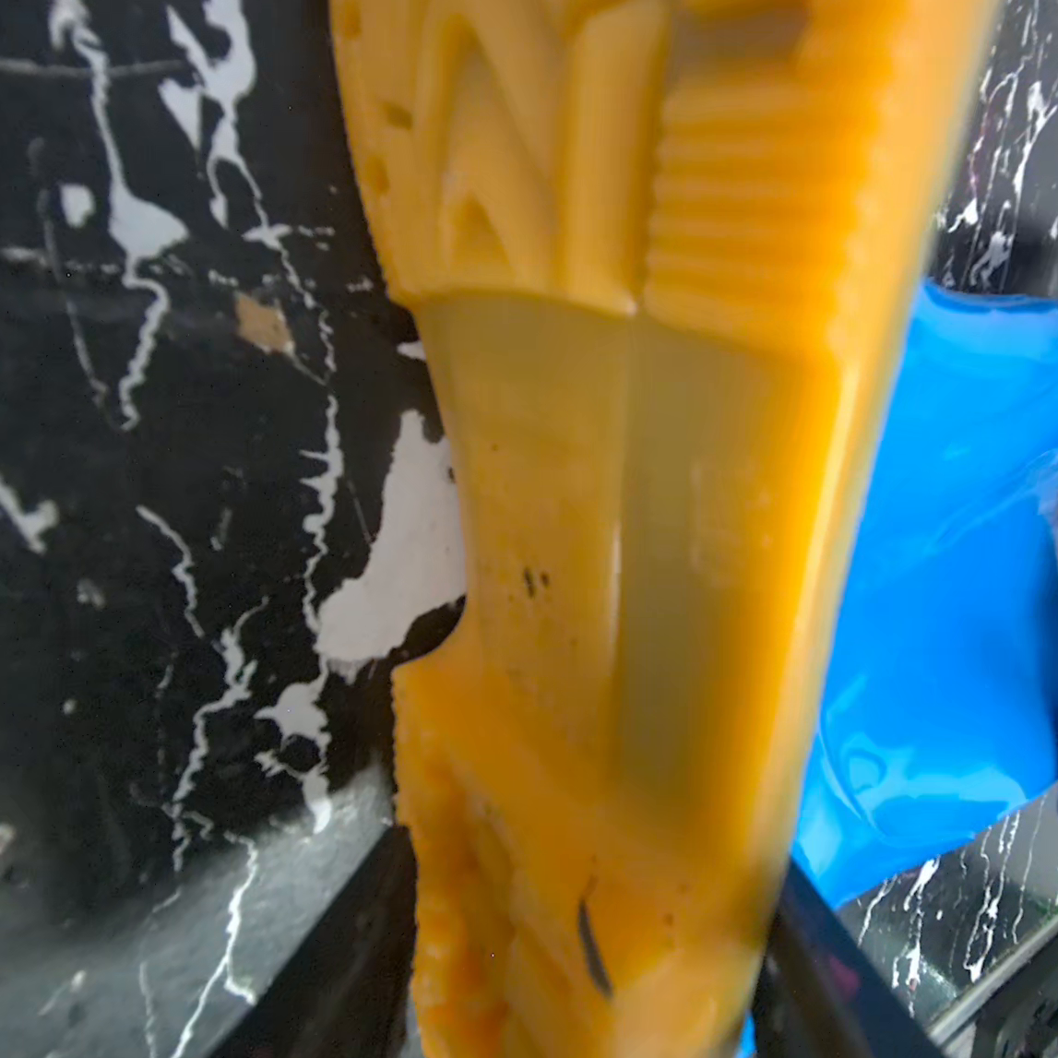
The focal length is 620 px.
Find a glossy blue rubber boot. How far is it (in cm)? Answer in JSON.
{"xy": [1031, 381], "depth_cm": 15.1}
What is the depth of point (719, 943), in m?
0.070
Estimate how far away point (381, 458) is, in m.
0.101
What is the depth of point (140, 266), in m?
0.081
